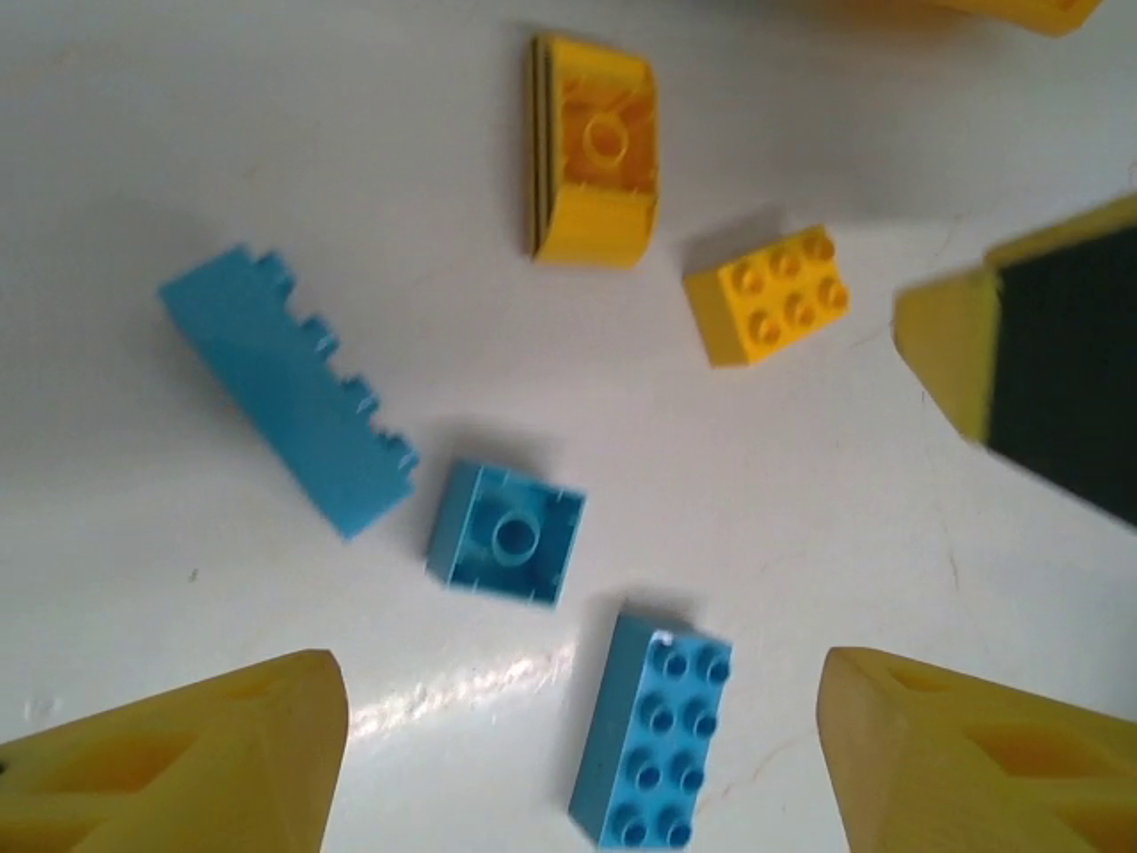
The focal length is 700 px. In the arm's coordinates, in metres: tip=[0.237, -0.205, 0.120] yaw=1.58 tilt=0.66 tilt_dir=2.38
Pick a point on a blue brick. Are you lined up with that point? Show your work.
Blue brick: at (651, 754)
Where the gripper would land, going straight down: (393, 561)
Offset right in the image ≈ 0.068 m
Offset up in the image ≈ -0.060 m
Image right, in the arm's axes = (cos(yaw), sin(yaw)) = (cos(1.58), sin(1.58)) = (-0.009, 1.000)
Image up, in the arm's axes = (-sin(yaw), cos(yaw)) = (-1.000, -0.009)
Move = offset right * image right + offset up * image up = 0.068 * (-0.009, 1.000) + (-0.060) * (-1.000, -0.009) = (0.059, 0.069) m
New position = tip + move = (0.237, -0.205) + (0.059, 0.069) = (0.296, -0.136) m
Length of the move = sqrt(0.059^2 + 0.069^2) = 0.091 m
Lined up (within 0.02 m)? 0.091 >= 0.02, so no
